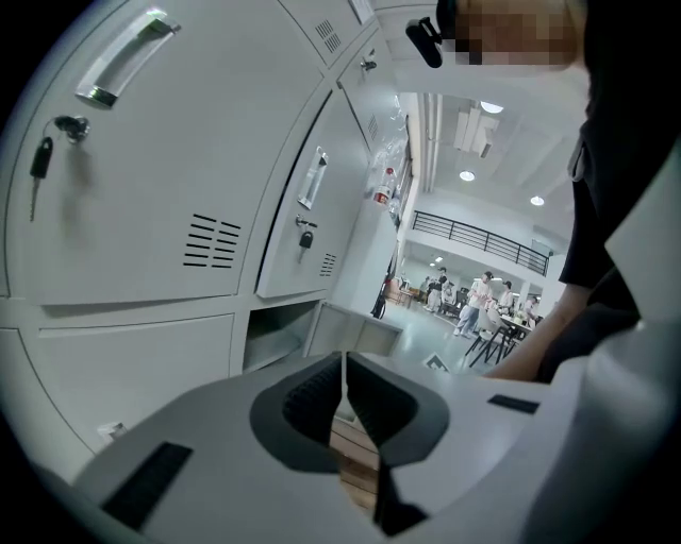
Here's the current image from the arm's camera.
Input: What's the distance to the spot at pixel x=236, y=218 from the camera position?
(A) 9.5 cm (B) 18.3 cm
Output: B
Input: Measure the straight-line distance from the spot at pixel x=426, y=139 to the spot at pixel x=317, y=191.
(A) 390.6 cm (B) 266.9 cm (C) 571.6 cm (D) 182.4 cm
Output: C
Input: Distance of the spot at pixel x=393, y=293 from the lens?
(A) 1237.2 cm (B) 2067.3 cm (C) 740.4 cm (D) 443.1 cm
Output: D
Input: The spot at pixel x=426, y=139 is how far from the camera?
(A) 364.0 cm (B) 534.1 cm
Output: A
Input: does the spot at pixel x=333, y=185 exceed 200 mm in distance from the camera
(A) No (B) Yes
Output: B
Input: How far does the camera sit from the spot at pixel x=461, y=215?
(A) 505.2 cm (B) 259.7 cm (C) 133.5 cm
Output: A
